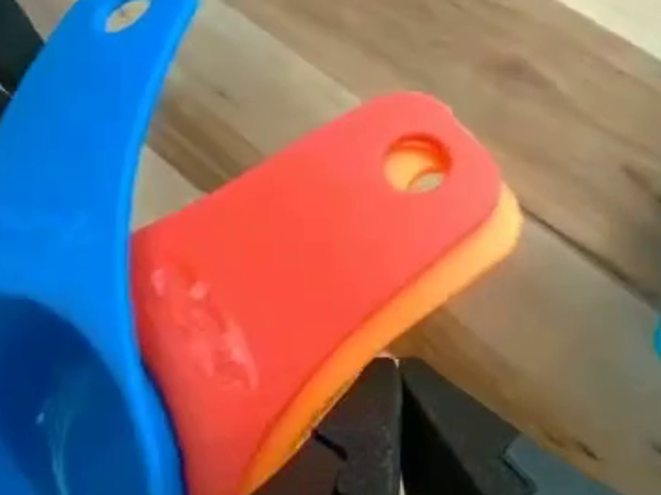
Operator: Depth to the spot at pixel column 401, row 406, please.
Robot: 84 mm.
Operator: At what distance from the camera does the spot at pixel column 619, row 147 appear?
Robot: 130 mm.
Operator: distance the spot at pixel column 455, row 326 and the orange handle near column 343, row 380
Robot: 50 mm.
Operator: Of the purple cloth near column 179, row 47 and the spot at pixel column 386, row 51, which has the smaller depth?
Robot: No purple cloth visible.
